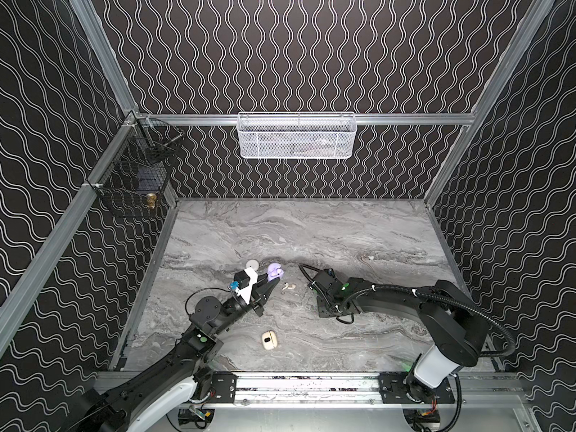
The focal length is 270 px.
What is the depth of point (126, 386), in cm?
47.9
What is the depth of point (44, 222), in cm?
61.0
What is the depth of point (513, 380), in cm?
78.3
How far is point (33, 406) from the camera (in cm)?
57.7
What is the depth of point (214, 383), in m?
0.763
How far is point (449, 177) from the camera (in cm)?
112.7
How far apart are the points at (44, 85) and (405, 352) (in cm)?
116.4
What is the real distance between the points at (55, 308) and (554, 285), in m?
1.207
